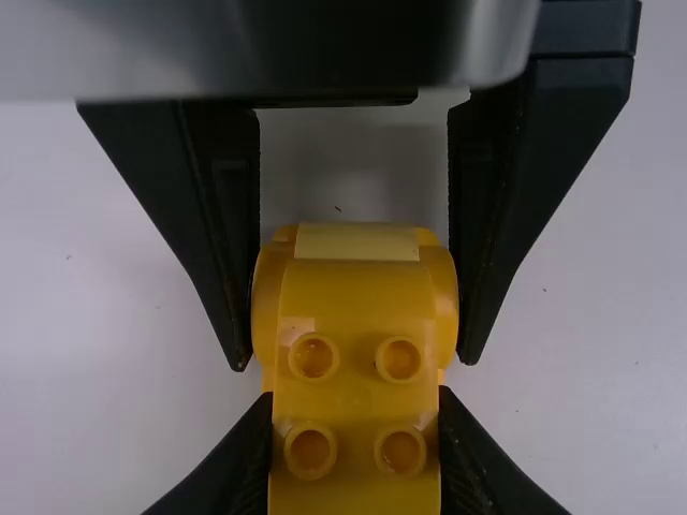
<question>closer one? pixel x=342, y=313 / pixel x=491, y=395</question>
<answer>pixel x=342, y=313</answer>
<question>Pixel x=114, y=174 is how far from the camera in centimetres? Just the number.</question>
<answer>14.7</answer>
<question>Can you estimate how far pixel x=546, y=356 is from pixel x=626, y=225 in centimetres? Just the number.</question>
<answer>5.6</answer>
<question>quick q: pixel x=546, y=356 under 26 centimeters from the cam?</question>
<answer>Yep</answer>
